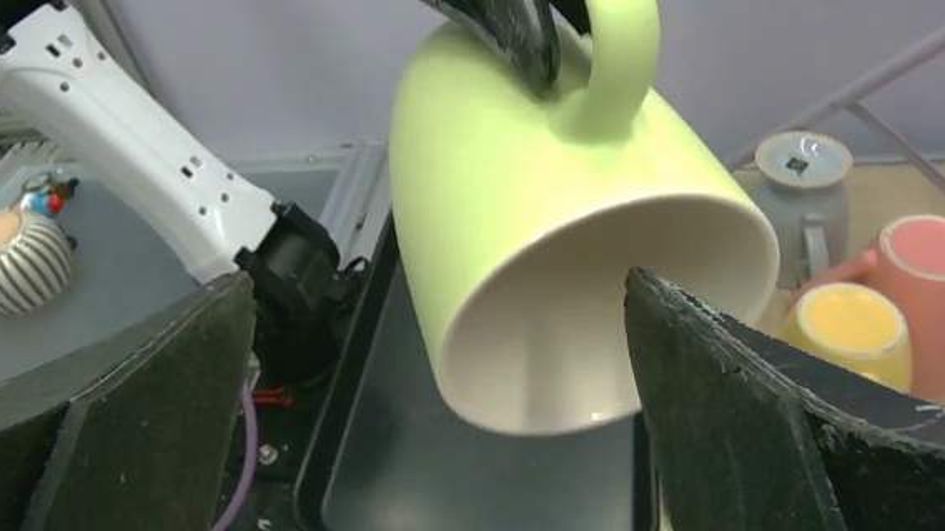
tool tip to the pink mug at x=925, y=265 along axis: 18.2cm
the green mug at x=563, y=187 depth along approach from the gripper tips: 1.3cm
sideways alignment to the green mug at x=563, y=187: right: 2.5cm
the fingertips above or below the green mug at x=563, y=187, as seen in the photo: below
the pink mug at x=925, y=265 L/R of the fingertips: right
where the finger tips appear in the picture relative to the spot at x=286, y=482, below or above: above
